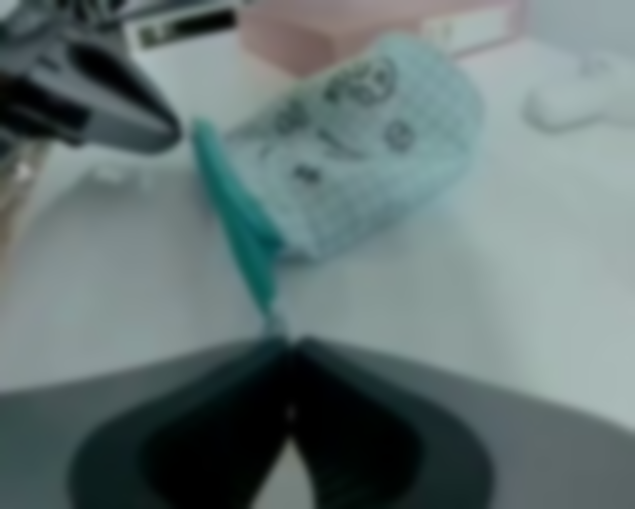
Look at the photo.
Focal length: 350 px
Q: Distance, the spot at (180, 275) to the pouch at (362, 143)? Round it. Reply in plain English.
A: Straight-line distance, the spot at (180, 275) to the pouch at (362, 143): 13 cm.
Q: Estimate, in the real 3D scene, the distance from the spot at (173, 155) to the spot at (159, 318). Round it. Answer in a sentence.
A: The spot at (159, 318) lies at a distance from the spot at (173, 155) of about 15 cm.
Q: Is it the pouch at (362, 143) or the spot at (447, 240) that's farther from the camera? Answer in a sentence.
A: Measured from the camera, the farther of the pouch at (362, 143) and the spot at (447, 240) is the pouch at (362, 143).
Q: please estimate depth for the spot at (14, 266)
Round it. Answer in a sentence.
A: In camera coordinates, the spot at (14, 266) has a depth of 19 cm.
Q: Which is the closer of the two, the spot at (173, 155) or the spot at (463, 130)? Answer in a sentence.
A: Of the spot at (173, 155) and the spot at (463, 130), nearest the camera position is the spot at (463, 130).
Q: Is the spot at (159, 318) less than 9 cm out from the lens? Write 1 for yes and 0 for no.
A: 0
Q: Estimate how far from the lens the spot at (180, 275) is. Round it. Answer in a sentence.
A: Along the camera's viewing axis, the spot at (180, 275) is 18 cm out.
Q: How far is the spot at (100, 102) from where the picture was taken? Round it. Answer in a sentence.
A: Seen from the camera, the spot at (100, 102) lies at a depth of 17 cm.
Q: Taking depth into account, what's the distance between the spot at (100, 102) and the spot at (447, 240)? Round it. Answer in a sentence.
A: The 3D distance between the spot at (100, 102) and the spot at (447, 240) comes to 21 cm.
